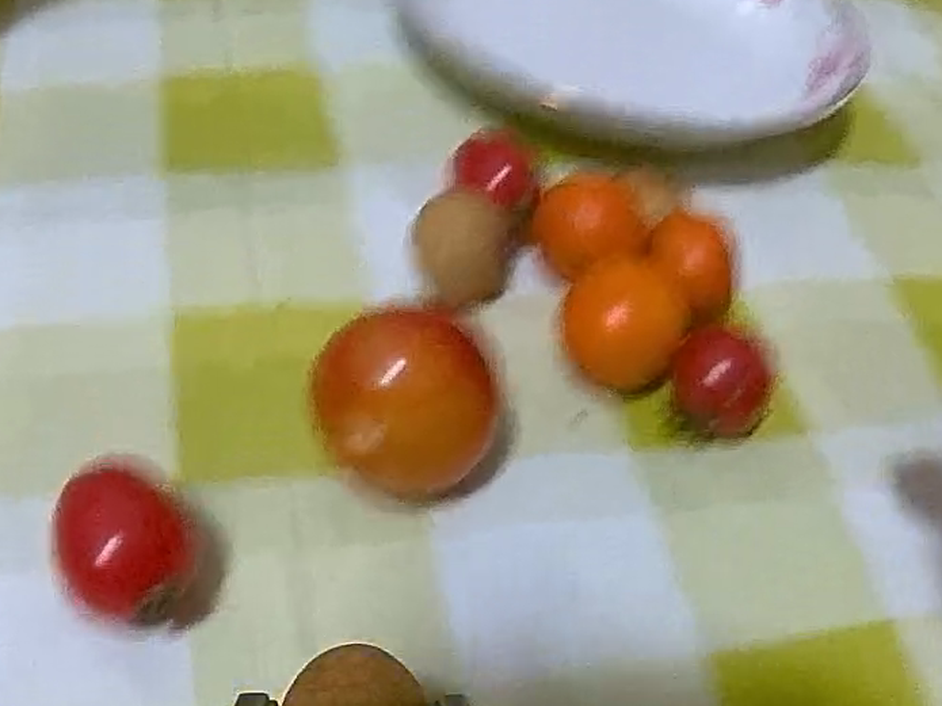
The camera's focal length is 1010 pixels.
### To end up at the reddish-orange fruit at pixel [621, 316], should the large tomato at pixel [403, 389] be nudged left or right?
Right

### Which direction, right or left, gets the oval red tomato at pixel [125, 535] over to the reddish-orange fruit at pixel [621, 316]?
Right

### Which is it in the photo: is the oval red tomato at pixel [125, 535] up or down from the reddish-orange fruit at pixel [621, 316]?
Down

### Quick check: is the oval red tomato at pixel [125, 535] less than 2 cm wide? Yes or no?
No

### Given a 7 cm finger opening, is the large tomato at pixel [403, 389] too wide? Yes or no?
No

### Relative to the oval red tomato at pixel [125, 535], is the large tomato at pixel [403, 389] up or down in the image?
Up

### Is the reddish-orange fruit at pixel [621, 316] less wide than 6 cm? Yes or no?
Yes

